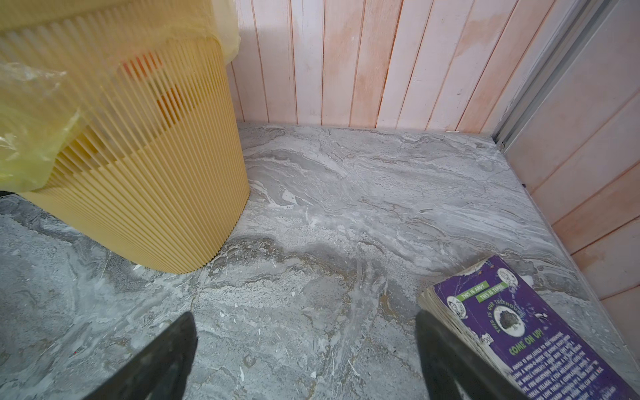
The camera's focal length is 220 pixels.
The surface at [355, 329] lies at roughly 272mm from the camera.
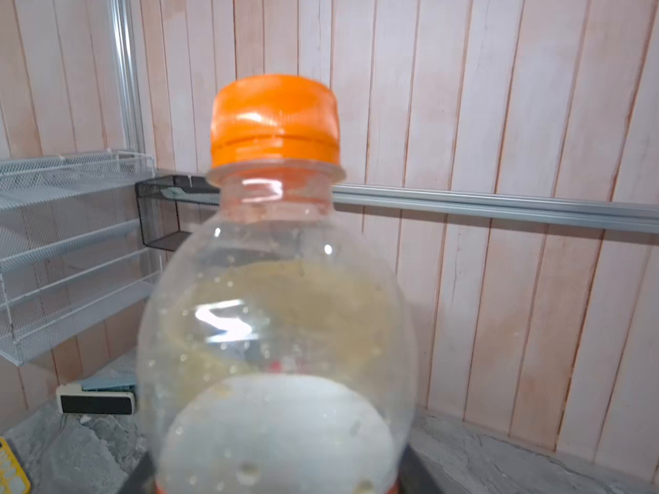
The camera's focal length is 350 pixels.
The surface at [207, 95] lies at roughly 724mm from the camera.
